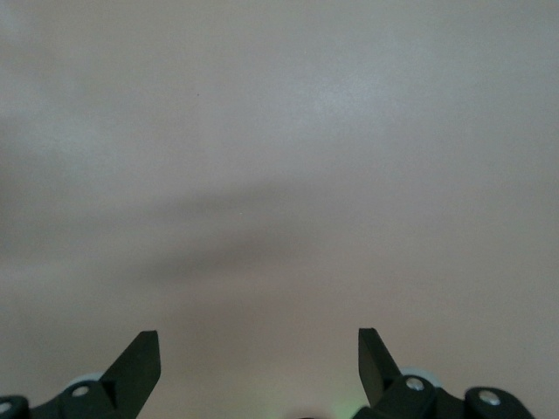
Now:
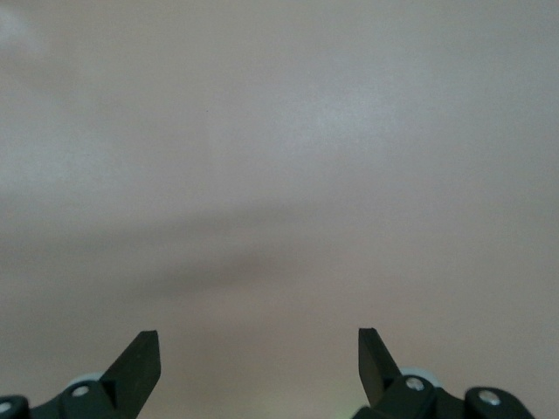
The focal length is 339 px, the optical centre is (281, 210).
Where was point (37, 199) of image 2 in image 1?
[24, 189]
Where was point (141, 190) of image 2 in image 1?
[132, 179]
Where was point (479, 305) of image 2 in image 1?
[480, 293]
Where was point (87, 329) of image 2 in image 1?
[83, 320]
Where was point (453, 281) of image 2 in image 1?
[454, 269]
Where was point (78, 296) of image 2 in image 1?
[71, 288]
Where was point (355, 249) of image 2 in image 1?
[354, 237]
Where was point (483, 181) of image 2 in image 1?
[487, 166]
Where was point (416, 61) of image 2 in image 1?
[419, 39]
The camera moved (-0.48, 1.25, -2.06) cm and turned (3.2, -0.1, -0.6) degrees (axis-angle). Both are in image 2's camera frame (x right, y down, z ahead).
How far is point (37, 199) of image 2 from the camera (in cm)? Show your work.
In image 1: (24, 189)
Lens distortion: small
Corrected for the turn = (24, 189) rotated by (-3.2, 0.1, 0.6) degrees = (26, 205)
Disparity in x = 26 - 37 = -11 px
Pixels from centre = 26 - 281 = -255 px
Depth = (focal length · move right - pixels from centre · move ahead) / disparity = (339 · (-0.48) - (-255) · (-2.06)) / (-11) = (-162.72 - 525.3) / (-11) = -688.02 / (-11) = 62.5 cm
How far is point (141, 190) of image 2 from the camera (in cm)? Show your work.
In image 1: (132, 179)
Lens distortion: small
Corrected for the turn = (132, 179) rotated by (-3.2, 0.1, 0.6) degrees = (133, 196)
Disparity in x = 133 - 141 = -8 px, too small to triangulate
Depth ≈ 62.2 cm
